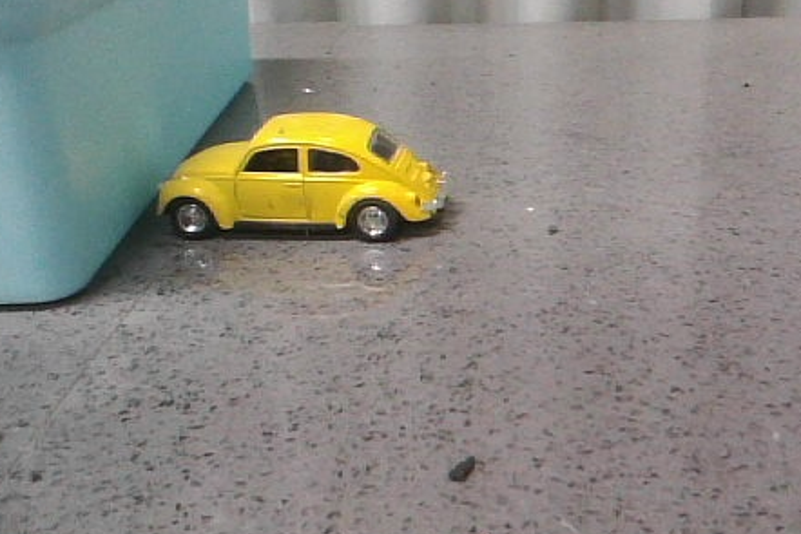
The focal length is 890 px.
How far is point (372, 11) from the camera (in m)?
0.73
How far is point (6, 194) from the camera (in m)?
0.27
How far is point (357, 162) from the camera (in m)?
0.33
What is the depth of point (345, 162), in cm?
32.7
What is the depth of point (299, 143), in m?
0.32
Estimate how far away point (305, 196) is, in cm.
32.7
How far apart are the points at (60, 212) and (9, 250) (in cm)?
1.9
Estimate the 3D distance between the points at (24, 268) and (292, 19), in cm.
50.9
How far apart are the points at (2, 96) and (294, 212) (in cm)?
10.5
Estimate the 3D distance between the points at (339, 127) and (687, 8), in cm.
46.3
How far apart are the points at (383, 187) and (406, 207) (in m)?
0.01
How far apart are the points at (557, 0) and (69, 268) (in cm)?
51.3
